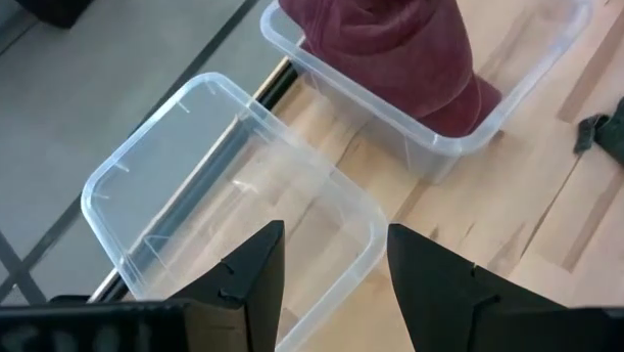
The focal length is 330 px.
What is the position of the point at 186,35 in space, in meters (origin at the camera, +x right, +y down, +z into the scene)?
(-0.707, -0.790, 1.854)

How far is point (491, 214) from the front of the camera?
1.212ft

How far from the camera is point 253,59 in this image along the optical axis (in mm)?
1674

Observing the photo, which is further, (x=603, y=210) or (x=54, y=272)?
(x=54, y=272)

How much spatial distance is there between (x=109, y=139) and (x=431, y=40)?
5.996 feet

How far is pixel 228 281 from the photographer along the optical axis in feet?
0.21

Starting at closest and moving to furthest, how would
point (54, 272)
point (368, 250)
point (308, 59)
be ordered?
point (368, 250)
point (308, 59)
point (54, 272)

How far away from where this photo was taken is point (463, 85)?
32.0 centimetres

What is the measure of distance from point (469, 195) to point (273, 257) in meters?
0.36

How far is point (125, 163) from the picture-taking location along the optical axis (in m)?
0.34

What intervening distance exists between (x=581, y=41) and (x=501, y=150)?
18.2 centimetres

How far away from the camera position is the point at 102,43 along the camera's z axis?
6.531ft

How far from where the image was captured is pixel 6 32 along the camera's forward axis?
2235mm

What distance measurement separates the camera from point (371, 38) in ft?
1.03

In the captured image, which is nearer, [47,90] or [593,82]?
[593,82]

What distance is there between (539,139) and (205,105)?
38.3 cm

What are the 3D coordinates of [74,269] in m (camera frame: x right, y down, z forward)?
(-1.085, 0.426, 1.481)

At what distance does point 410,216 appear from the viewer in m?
0.39

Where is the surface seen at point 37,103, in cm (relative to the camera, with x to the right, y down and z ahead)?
(-162.8, -42.6, 193.2)

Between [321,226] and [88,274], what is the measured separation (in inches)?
59.12

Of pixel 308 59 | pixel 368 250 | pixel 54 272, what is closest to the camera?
pixel 368 250

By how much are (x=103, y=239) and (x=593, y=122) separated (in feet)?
1.72
